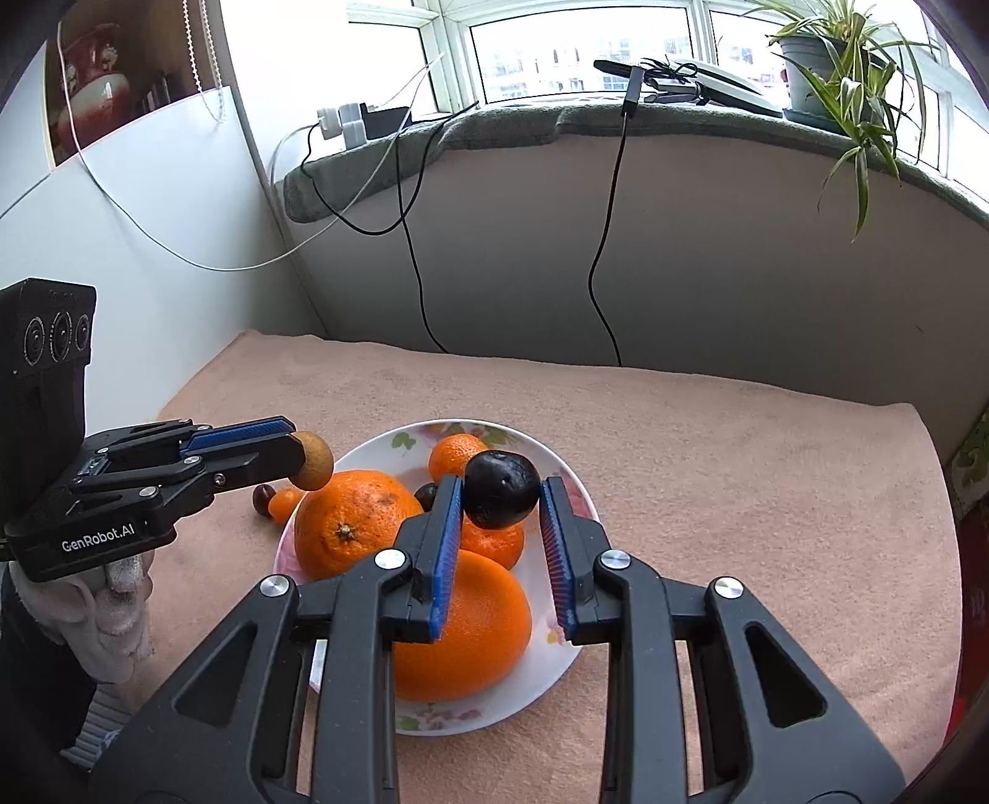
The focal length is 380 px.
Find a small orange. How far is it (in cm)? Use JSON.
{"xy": [448, 459], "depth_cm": 18.9}
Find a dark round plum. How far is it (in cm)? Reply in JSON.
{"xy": [499, 481], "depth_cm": 11.2}
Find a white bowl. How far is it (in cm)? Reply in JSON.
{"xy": [400, 453], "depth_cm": 23.0}
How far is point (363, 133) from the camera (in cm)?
39.5
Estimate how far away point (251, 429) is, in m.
0.148
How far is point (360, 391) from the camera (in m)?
0.322
